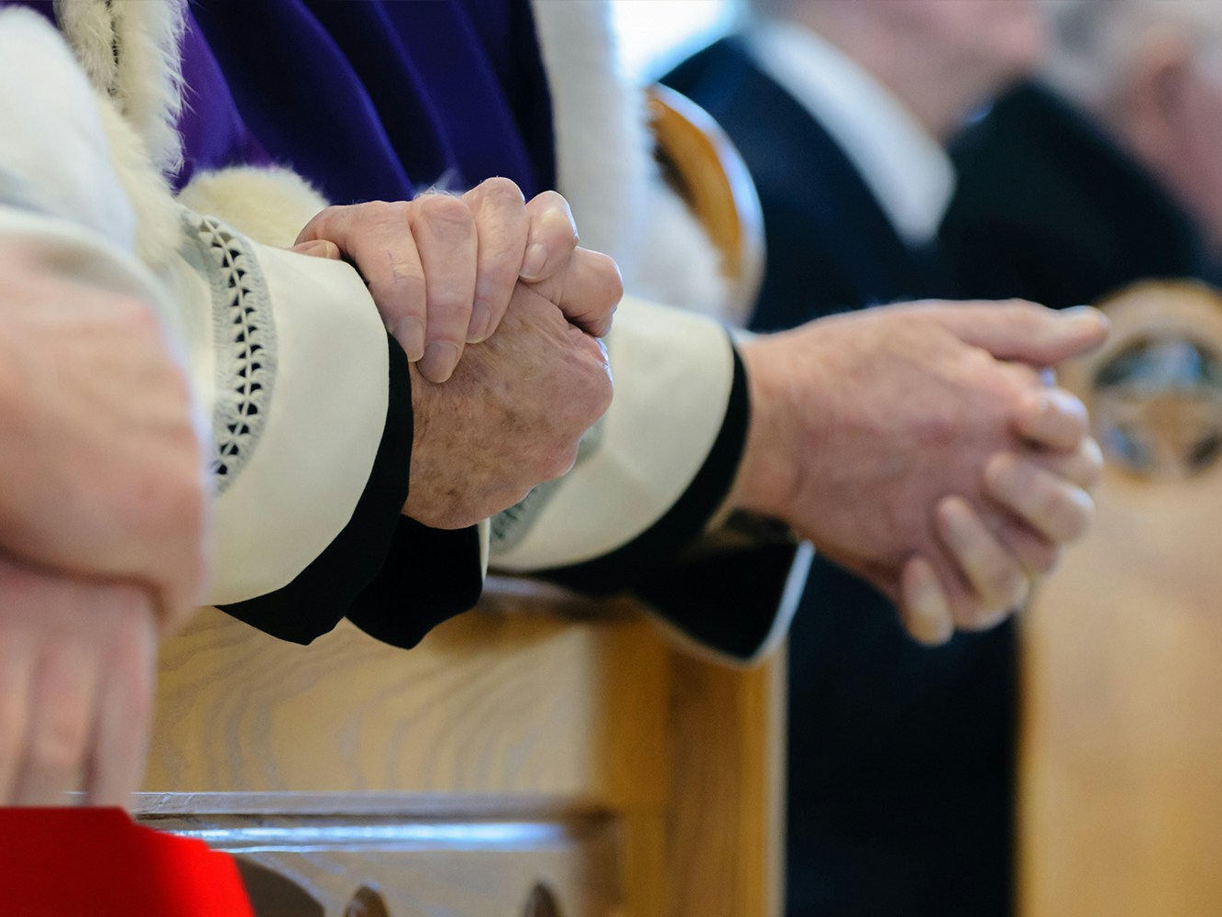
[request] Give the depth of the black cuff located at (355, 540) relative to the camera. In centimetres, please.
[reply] 93.5 centimetres.
